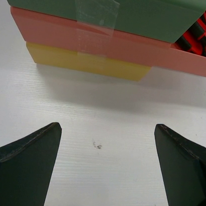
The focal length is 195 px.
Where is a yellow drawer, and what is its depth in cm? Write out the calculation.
Location: (82, 63)
Opposite edges: (29, 52), (146, 73)
Apparent span = sqrt((146 - 29)**2 + (73 - 52)**2) = 119 px
Physical span ~ 19.6 cm
Distance = focal length * physical span / apparent span = 195 * 19.6 / 119 = 32.1 cm
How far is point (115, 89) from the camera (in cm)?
37.2
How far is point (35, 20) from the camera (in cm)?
22.1
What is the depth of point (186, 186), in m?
0.09
